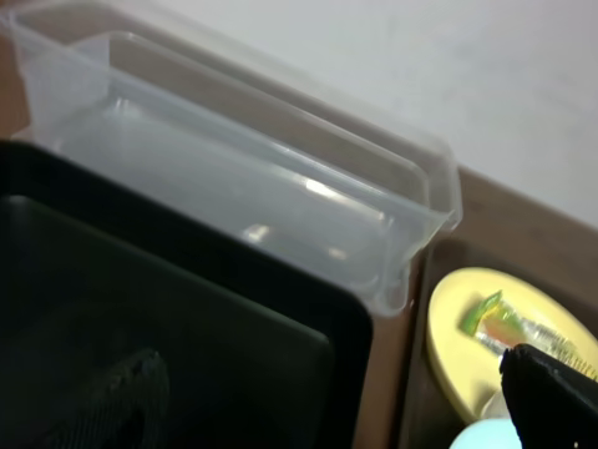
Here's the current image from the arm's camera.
| hand lateral shift for the yellow plate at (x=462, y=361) (millimeters; use signs: + is left) | -100 |
